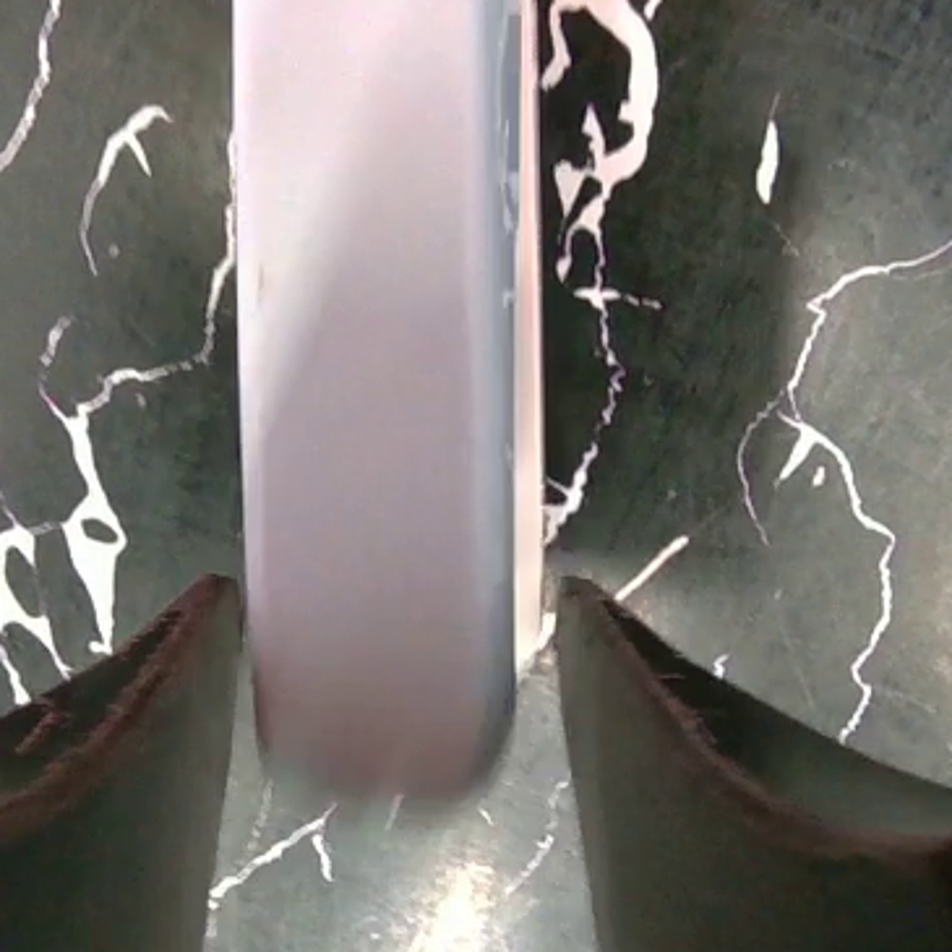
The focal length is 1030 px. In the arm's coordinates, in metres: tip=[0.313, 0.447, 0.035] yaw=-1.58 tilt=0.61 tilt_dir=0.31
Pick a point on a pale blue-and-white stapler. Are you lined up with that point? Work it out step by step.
Pale blue-and-white stapler: at (374, 309)
Going straight down, the gripper lands at: (402, 608)
Error right in the image ≈ 0.003 m
Error up in the image ≈ 0.047 m
Image right, in the arm's axes = (cos(yaw), sin(yaw)) = (cos(-1.58), sin(-1.58)) = (-0.009, -1.000)
Image up, in the arm's axes = (-sin(yaw), cos(yaw)) = (1.000, -0.009)
Move = error right · image right + error up · image up = 0.003 · (-0.009, -1.000) + 0.047 · (1.000, -0.009) = (0.047, -0.003) m
Target = tip + move = (0.313, 0.447) + (0.047, -0.003) = (0.360, 0.444) m
Length of the move = √(0.047² + (-0.003)²) = 0.047 m
Lined up (within 0.02 m)? 0.047 ≥ 0.02, so no
